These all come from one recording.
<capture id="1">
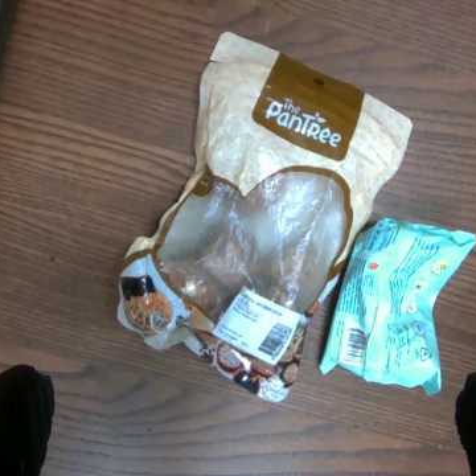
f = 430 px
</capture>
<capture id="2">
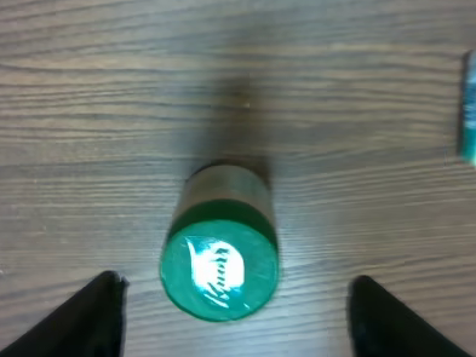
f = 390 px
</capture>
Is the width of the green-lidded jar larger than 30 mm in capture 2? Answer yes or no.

yes

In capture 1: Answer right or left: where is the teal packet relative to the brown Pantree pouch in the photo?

right

